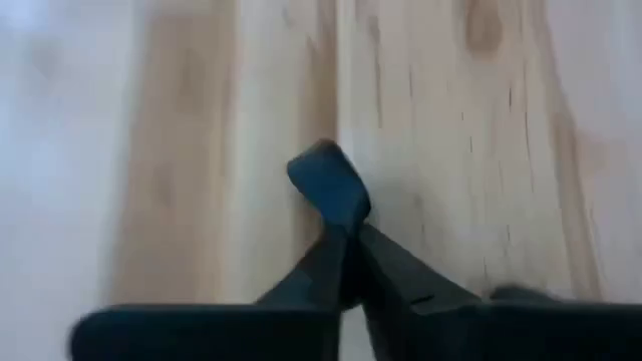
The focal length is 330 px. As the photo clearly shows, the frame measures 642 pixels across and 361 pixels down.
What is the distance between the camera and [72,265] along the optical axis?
0.388 feet

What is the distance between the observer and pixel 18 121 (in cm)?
13.0

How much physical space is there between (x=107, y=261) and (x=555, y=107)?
188mm

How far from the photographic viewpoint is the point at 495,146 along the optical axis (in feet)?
0.432

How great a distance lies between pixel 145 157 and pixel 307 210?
0.220 feet

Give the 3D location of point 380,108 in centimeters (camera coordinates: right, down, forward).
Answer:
(2.4, -3.1, 13.4)

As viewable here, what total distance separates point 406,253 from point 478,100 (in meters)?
0.087

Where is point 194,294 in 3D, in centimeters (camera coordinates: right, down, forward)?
(-4.7, 4.0, 11.7)

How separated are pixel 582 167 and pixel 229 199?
0.465ft

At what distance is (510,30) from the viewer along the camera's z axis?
144 millimetres

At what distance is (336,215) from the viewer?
0.107 metres

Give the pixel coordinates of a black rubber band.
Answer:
(329, 186)

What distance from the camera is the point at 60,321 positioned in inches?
4.49

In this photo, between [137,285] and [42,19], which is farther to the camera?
[42,19]

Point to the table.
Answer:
(452, 150)

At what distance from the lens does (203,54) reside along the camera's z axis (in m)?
0.138

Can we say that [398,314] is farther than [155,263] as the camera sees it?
No

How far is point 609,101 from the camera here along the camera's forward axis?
13.7 cm
